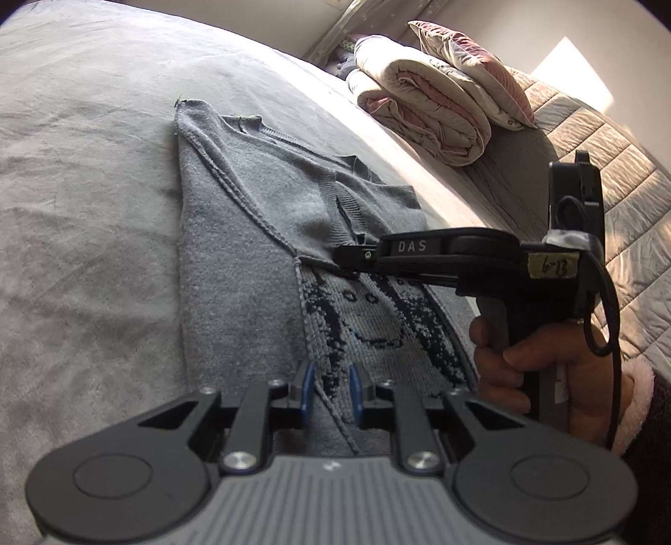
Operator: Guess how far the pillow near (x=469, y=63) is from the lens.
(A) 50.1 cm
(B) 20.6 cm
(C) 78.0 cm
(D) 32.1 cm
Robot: (C)
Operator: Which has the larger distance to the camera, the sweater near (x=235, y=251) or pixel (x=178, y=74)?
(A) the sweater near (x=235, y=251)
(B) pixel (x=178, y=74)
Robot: (B)
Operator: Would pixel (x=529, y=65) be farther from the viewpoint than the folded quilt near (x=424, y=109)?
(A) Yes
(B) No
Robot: (A)
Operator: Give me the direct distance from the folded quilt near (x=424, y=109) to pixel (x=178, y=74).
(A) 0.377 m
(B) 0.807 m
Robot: (B)
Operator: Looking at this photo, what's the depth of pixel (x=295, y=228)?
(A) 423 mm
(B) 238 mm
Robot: (B)
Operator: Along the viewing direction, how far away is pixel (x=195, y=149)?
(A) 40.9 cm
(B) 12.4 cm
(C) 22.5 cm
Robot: (C)
